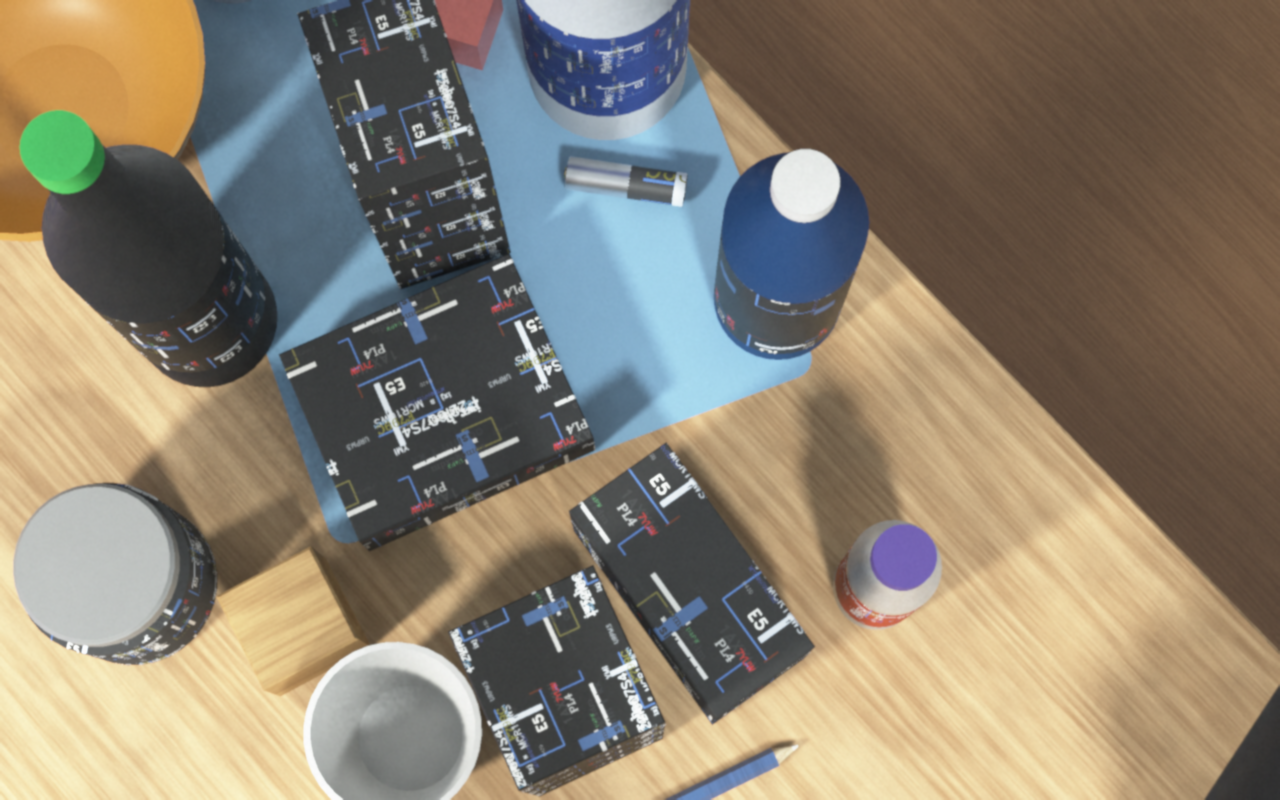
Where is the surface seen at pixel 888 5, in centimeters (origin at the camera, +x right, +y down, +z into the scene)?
(21.8, -34.5, 187.8)

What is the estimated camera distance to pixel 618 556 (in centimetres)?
105.6

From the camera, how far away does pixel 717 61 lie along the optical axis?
73.55 inches

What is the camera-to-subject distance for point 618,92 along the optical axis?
3.618ft

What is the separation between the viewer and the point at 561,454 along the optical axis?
1.110m

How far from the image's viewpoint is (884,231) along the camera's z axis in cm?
183.8

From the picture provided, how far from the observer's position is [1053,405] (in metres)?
1.808

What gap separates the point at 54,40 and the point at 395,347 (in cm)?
27.1

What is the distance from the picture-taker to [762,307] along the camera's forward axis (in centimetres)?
104.9

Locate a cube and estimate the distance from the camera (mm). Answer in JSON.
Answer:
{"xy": [293, 621], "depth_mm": 1074}

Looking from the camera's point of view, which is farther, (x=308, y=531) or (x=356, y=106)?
(x=308, y=531)

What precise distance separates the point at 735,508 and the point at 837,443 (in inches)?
2.56

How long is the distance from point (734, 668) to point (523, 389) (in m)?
0.184

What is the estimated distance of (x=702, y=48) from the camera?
1.871m

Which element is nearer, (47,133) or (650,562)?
(47,133)

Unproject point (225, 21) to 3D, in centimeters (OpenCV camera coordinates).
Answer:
(-23.0, -21.0, 119.2)

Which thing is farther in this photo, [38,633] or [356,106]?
[38,633]

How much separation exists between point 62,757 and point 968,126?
103.4 cm
